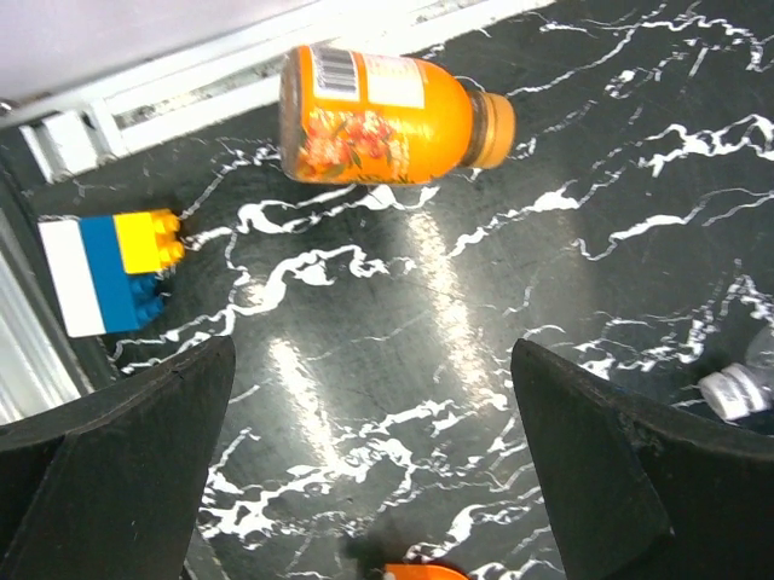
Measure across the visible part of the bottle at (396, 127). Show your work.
Physical span ~ 5.7 cm
Edges: (394, 183), (400, 59)
Span in pixels = sqrt((400 - 394)**2 + (183 - 59)**2) = 124 px
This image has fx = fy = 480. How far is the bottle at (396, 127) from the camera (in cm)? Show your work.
Depth = focal length * physical span / span in pixels = 480 * 5.7 / 124 = 22.1 cm
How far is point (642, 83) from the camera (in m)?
0.284
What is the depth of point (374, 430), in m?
0.324
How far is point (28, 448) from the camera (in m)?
0.064
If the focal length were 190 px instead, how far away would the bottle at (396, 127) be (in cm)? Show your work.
Depth = focal length * physical span / span in pixels = 190 * 5.7 / 124 = 8.7 cm
